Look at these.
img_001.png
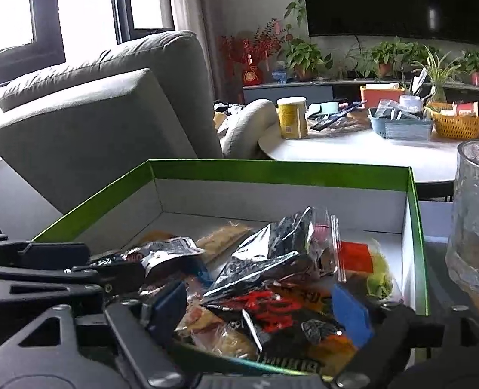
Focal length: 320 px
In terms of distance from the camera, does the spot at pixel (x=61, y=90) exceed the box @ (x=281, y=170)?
Yes.

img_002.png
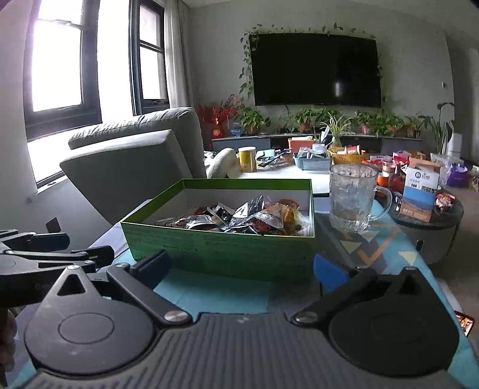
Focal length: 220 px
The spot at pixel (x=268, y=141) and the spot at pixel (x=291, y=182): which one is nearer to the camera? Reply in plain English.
The spot at pixel (x=291, y=182).

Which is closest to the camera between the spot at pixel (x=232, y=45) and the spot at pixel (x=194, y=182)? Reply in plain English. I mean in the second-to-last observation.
the spot at pixel (x=194, y=182)

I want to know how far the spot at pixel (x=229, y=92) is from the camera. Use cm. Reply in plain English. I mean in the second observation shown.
The depth is 246.1 cm.

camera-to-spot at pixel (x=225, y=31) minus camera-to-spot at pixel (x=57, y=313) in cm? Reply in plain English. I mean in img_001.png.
Close to 230.0 cm.

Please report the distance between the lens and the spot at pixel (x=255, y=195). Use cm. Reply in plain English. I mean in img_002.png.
The spot at pixel (x=255, y=195) sits about 44.6 cm away.

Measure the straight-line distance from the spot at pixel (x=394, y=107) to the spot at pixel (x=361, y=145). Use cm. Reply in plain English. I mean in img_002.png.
Close to 77.1 cm.

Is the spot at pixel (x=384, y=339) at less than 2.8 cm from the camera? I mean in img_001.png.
No.

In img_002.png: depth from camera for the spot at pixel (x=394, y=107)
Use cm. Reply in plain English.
Roughly 215.6 cm from the viewpoint.

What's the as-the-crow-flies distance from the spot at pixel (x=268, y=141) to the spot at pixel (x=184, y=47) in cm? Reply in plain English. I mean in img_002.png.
Straight line: 152.3 cm.

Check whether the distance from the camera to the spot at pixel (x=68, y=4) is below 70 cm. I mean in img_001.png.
No.

